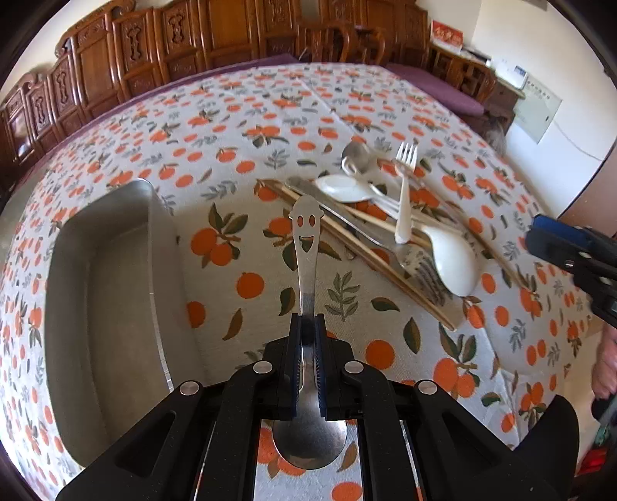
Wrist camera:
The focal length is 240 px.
Question: From where this photo was taken, how far away is the spot at <352, 426>? No need to be exact. Say it as you would aloud.
Answer: one hundred twenty-six millimetres

Question: Which is at a greater distance from the camera, the spot at <329, 385> or the spot at <215, 332>?
Answer: the spot at <215, 332>

Question: Camera distance of the spot at <286, 317>? No need to be exact. Say it as you would aloud.
Answer: one hundred sixty-one millimetres

Question: the spot at <306, 324> vs the spot at <297, 190>, which is further away
Answer: the spot at <297, 190>

Question: Distance from the spot at <352, 426> to the spot at <215, 332>? No need to be exact. Say it as you would aloud.
Answer: one hundred thirteen millimetres

Question: Tell me how far into the scene the spot at <414, 207> sits, measured from the camera. No need to be exact. Say it as you would aloud.
Answer: two hundred fifteen millimetres

Question: Judging from the image, how far is the spot at <286, 317> from the spot at <297, 190>? No need to be exact. Say it as you would aloud.
Answer: one hundred thirteen millimetres

Question: How far apart are the spot at <329, 385> and the spot at <306, 324> in real space, point to point? No need to be exact. Say it as you would aloud.
Answer: forty-one millimetres

